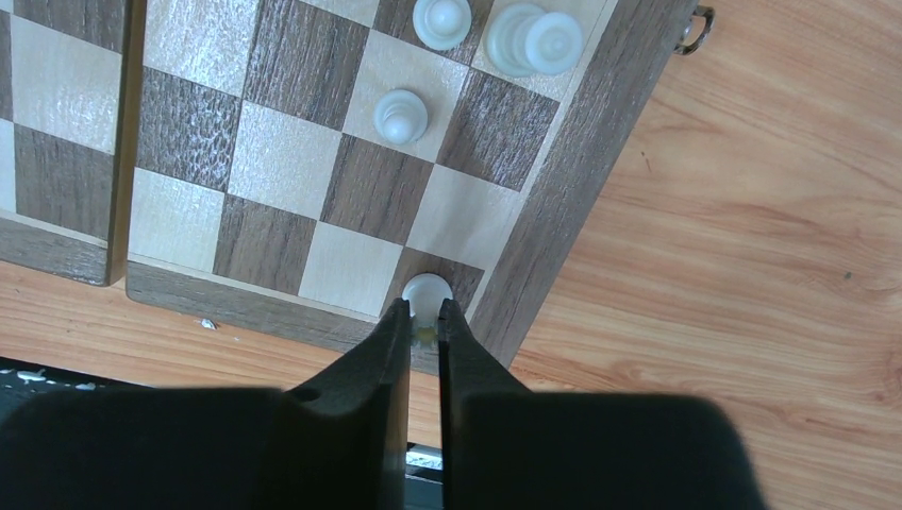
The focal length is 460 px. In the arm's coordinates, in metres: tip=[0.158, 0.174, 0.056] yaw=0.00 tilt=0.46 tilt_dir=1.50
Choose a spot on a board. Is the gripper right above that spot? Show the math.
Board: pixel (296, 215)
Where the gripper would land: (428, 302)
Error right in the picture ≈ -0.043 m
Error up in the picture ≈ 0.030 m
Picture right, in the arm's axes = (cos(yaw), sin(yaw)) = (cos(0.00), sin(0.00)) = (1.000, 0.000)
Picture up, in the arm's axes = (-sin(yaw), cos(yaw)) = (0.000, 1.000)
Move = error right × picture right + error up × picture up = -0.043 × (1.000, 0.000) + 0.030 × (0.000, 1.000) = (-0.043, 0.030) m
Goal = tip + move = (0.158, 0.174) + (-0.043, 0.030) = (0.115, 0.204) m
Length of the move = √((-0.043)² + 0.030²) = 0.052 m
Lined up (within 0.02 m)? 0.052 ≥ 0.02, so no
